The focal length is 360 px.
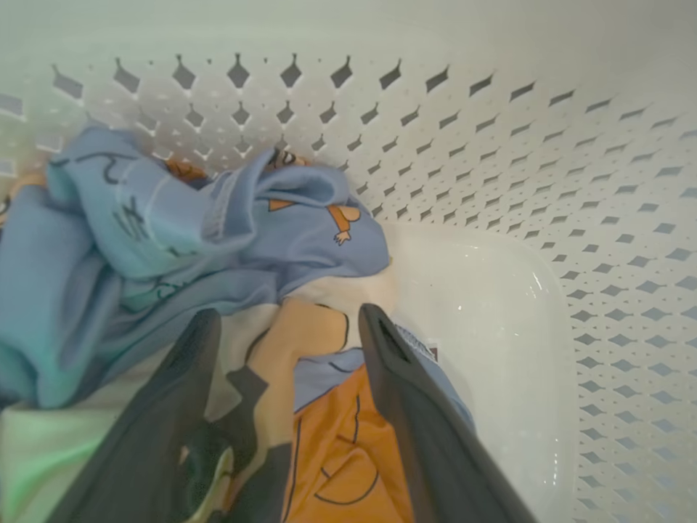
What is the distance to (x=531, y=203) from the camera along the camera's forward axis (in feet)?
0.52

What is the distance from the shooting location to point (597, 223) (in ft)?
0.52

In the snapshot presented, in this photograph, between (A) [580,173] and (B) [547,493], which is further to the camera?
(B) [547,493]

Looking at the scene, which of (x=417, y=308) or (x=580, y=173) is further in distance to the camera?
(x=417, y=308)

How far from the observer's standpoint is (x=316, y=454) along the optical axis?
0.14 metres

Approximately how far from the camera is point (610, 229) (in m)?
0.16

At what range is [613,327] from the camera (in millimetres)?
173

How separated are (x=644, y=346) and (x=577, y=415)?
0.05 m

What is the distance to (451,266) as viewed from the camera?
0.20 m

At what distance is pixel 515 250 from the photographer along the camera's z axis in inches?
7.65

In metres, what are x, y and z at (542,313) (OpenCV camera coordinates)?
(0.099, 0.027, 0.197)

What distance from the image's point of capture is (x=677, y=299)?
148 mm

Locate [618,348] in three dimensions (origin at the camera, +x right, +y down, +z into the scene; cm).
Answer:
(11.9, 3.9, 17.2)

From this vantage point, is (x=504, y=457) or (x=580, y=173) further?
(x=504, y=457)

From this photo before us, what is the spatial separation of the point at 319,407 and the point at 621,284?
0.457ft

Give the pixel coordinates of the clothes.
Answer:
[164,232]

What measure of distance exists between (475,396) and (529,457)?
0.04 m

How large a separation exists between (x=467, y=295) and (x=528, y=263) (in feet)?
0.11
